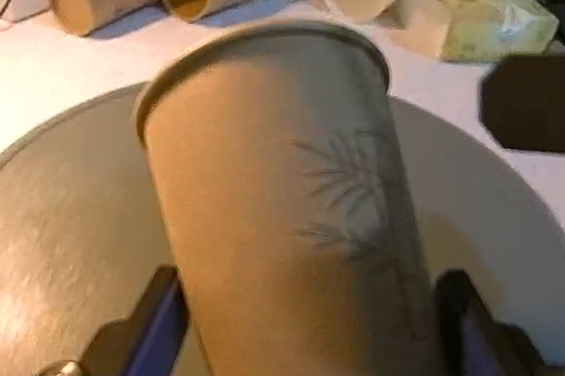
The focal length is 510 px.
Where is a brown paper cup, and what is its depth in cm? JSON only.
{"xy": [267, 132], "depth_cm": 10.6}
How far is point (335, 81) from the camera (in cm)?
11.4
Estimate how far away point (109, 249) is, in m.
0.212
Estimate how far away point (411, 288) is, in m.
0.106
